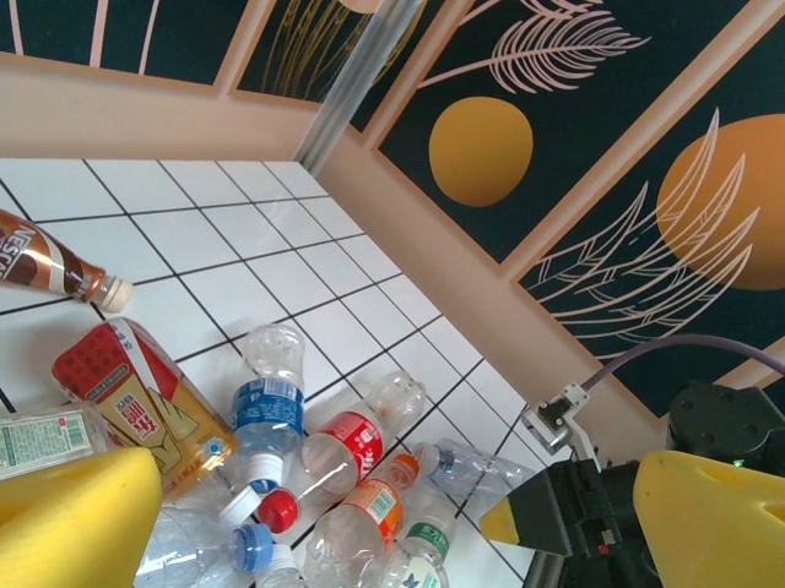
Input: Sideways adjustment for the blue-labelled bottle at (268,403)? Round it.
Output: Left by 0.11 m
Input: Hey, is the brown bottle at (33,260) within 0.18 m of your fingertips right now?
Output: No
Input: How far must you still advance to be level with the blue-labelled bottle at (268,403)? Round it.
Output: About 0.26 m
